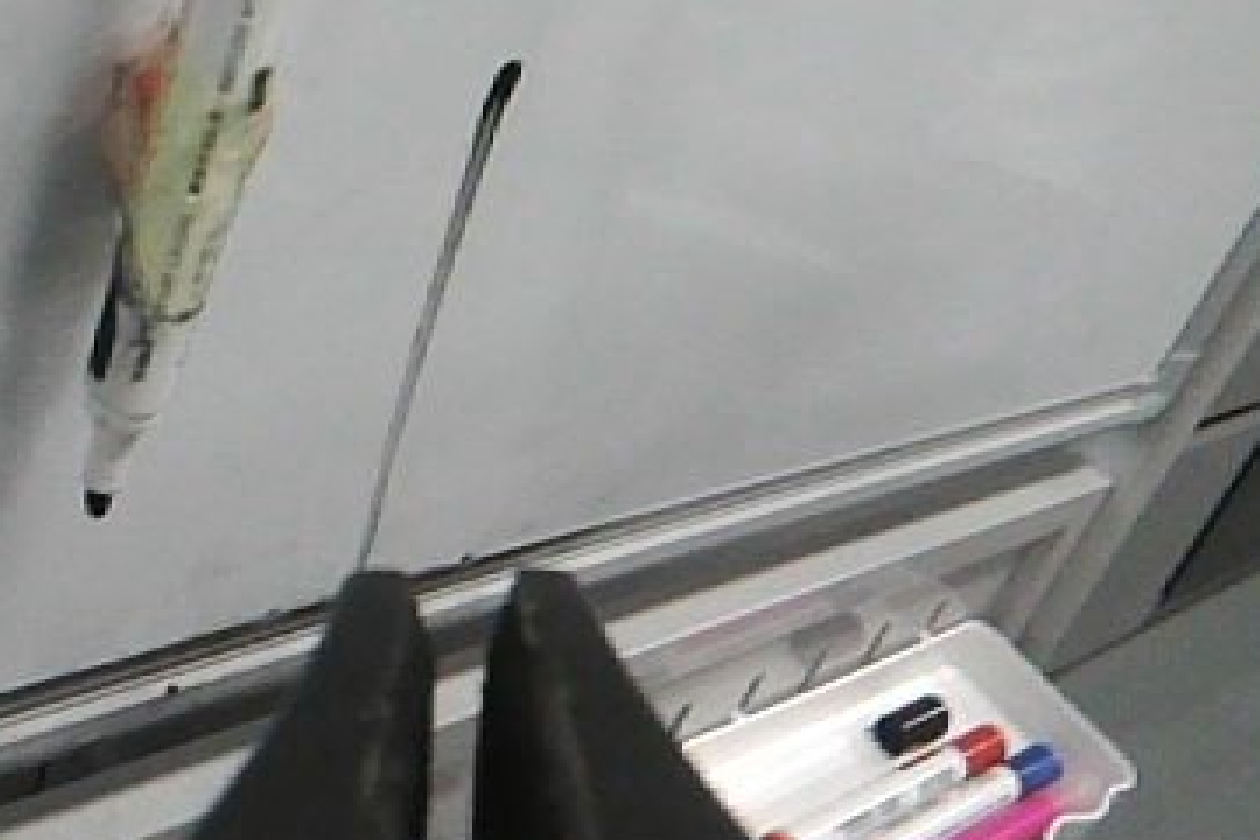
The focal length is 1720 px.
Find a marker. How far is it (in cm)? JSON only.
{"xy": [190, 124], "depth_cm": 25.4}
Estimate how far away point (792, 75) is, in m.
0.385
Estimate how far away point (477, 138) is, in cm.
32.8
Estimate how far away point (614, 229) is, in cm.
37.4
